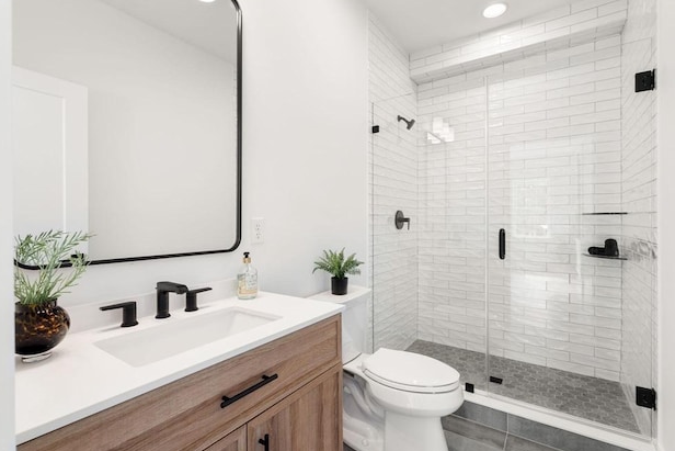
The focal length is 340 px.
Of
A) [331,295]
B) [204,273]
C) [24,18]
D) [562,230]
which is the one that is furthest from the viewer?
[562,230]

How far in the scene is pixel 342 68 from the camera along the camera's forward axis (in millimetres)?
2180

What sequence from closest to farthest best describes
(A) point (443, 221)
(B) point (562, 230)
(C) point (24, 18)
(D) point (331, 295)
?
1. (C) point (24, 18)
2. (D) point (331, 295)
3. (B) point (562, 230)
4. (A) point (443, 221)

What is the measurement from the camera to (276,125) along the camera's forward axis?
5.46ft

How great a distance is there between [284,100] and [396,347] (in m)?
1.99

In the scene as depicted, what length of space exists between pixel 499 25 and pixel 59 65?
9.31 feet

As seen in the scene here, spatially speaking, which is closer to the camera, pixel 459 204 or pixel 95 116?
pixel 95 116

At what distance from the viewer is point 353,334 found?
2.14 m

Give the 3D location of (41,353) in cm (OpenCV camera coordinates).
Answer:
(-66, 29, 76)

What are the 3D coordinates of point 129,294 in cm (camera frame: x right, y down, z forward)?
(-67, 22, 110)

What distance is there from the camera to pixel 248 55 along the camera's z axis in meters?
1.51

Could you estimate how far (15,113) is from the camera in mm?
854

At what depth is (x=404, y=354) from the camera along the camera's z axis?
1799 millimetres

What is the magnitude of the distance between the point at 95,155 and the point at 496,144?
230 centimetres

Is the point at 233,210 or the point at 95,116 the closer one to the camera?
the point at 95,116

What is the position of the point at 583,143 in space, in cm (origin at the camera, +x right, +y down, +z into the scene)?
(161, -54, 224)

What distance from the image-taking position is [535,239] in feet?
7.58

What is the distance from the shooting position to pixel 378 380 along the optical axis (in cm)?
157

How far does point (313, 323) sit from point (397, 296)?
169 centimetres

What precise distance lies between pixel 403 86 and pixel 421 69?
24 centimetres

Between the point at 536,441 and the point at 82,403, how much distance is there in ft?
7.01

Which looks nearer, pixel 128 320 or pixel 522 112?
pixel 128 320

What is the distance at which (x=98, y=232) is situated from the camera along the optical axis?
1033mm
